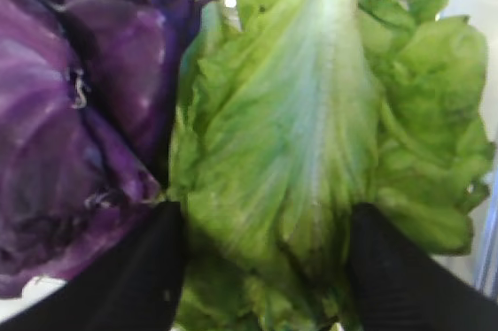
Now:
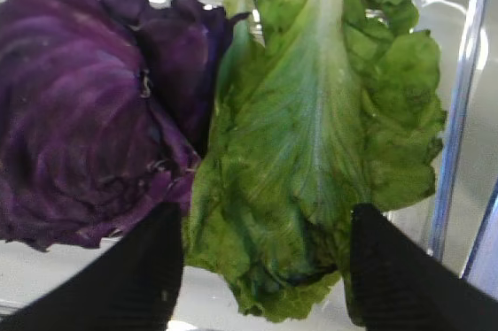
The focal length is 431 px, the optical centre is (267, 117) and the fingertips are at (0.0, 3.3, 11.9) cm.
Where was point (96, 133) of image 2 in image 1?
[8, 155]
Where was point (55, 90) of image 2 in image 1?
out of view
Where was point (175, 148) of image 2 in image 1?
[124, 174]
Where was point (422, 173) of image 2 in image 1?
[453, 222]
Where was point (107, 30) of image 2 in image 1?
[20, 13]
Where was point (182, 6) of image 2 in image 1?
out of view
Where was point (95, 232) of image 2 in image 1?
[14, 281]
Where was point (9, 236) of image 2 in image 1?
out of view
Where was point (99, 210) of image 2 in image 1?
[18, 256]
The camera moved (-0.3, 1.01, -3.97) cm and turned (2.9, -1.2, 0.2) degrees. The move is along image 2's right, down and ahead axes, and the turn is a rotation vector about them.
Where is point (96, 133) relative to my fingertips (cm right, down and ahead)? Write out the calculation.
In image 1: (8, 155)
Lens distortion: small
With the camera's turn undone = (8, 155) rotated by (-2.9, 1.2, -0.2) degrees = (19, 177)
Parallax in x = 19 − 96 = -77 px
Pixels from centre = 19 − 267 = -248 px
Depth = (focal length × move right − pixels from centre × move ahead) ÷ parallax = (431 × (-0.3) − (-248) × (-3.97)) ÷ (-77) = (-129.3 − 984.56) ÷ (-77) = -1113.86 ÷ (-77) = 14.5 cm
Right of the camera = (x − centre x) × depth ÷ focal length = (96 − 267) × 14.5 ÷ 431 = -5.8 cm
Down from the camera = (y − centre y) × depth ÷ focal length = (133 − 117) × 14.5 ÷ 431 = 0.5 cm
From the fingertips = (right, down, depth) − fingertips = (-5.8, 0.5, 14.5) − (0.0, 3.3, 11.9) = (-5.8, -2.8, 2.6) cm
Between the fingers? no
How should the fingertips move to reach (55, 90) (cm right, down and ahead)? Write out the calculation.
In image 1: out of view, so can't triangulate
Estimated depth ≈ 14.6 cm
Right of the camera = (x − centre x) × depth ÷ focal length = (55 − 267) × 14.6 ÷ 431 = -7.2 cm
Down from the camera = (y − centre y) × depth ÷ focal length = (90 − 117) × 14.6 ÷ 431 = -0.9 cm
From the fingertips = (right, down, depth) − fingertips = (-7.2, -0.9, 14.6) − (0.0, 3.3, 11.9) = (-7.2, -4.2, 2.7) cm
Between the fingers? no
